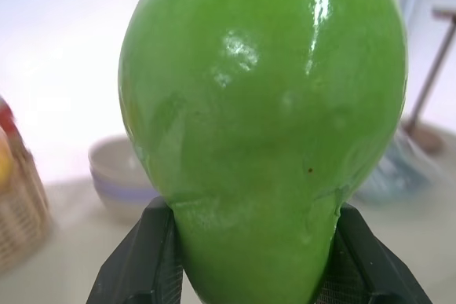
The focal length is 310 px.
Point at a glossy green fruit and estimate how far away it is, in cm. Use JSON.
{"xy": [261, 91], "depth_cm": 5.5}
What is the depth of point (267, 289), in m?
0.07
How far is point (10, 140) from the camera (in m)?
0.36
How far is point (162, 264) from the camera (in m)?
0.06
